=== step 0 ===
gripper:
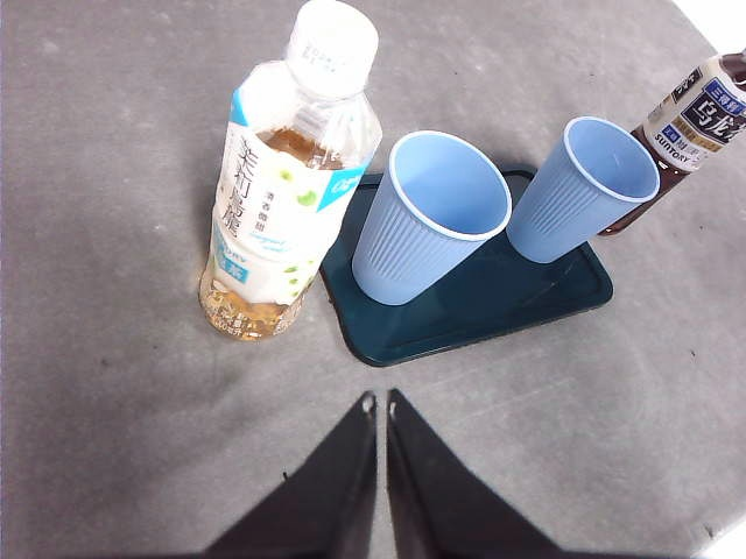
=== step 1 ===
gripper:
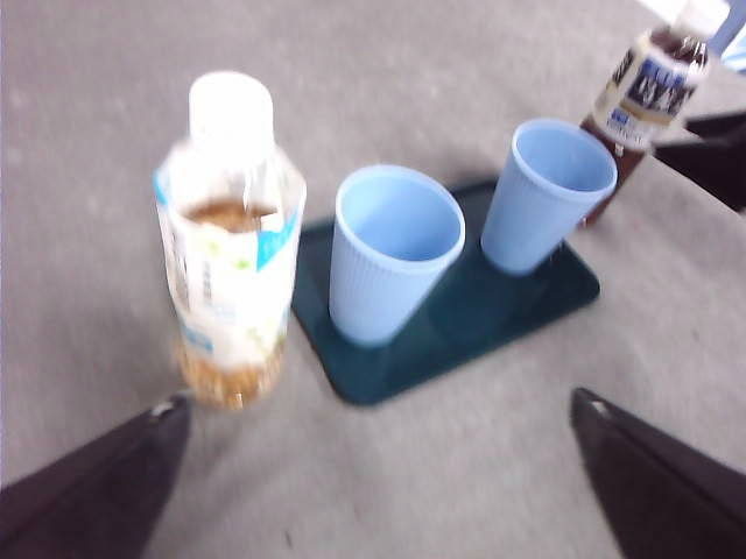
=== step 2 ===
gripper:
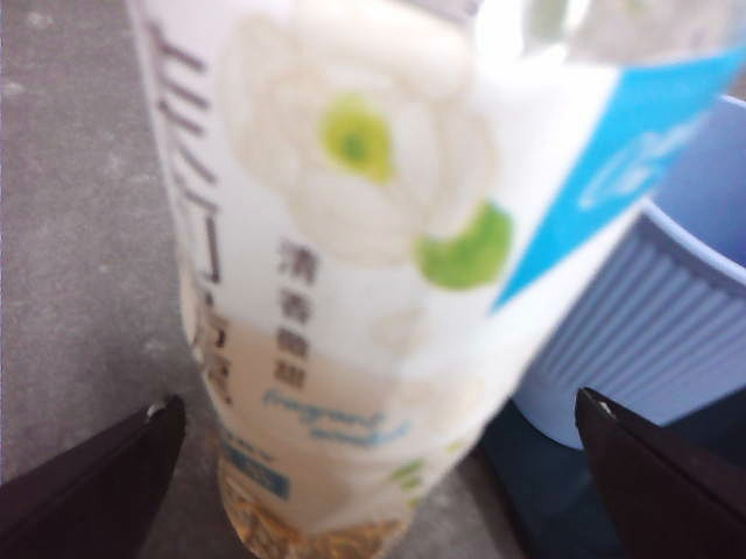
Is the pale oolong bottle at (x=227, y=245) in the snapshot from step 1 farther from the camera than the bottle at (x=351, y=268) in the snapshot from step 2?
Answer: yep
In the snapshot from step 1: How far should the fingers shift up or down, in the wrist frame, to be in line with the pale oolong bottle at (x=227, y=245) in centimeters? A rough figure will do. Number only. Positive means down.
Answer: -1
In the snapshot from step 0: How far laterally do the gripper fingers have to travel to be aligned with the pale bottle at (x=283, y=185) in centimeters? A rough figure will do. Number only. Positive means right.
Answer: -4
